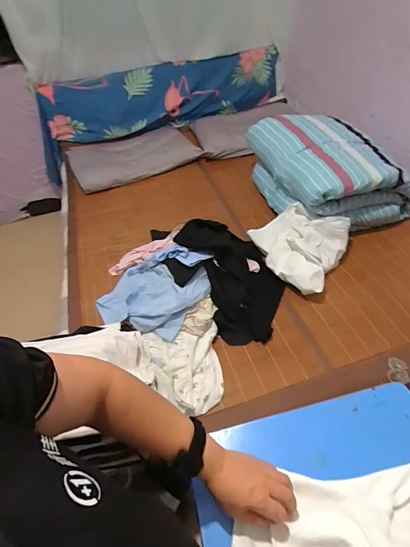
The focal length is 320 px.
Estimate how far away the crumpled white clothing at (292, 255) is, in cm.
122.3
